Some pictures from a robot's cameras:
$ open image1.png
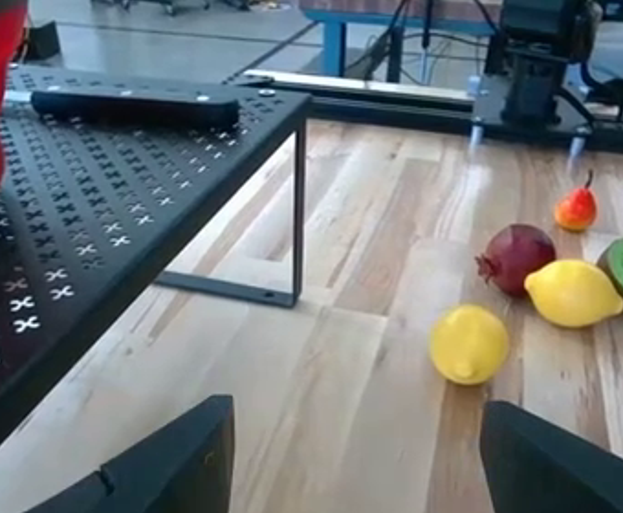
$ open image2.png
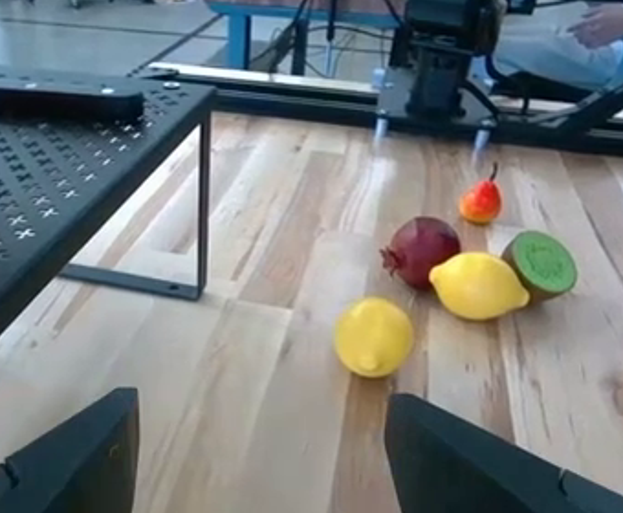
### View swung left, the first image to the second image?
no

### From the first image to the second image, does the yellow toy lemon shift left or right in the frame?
left

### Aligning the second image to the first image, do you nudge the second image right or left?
right

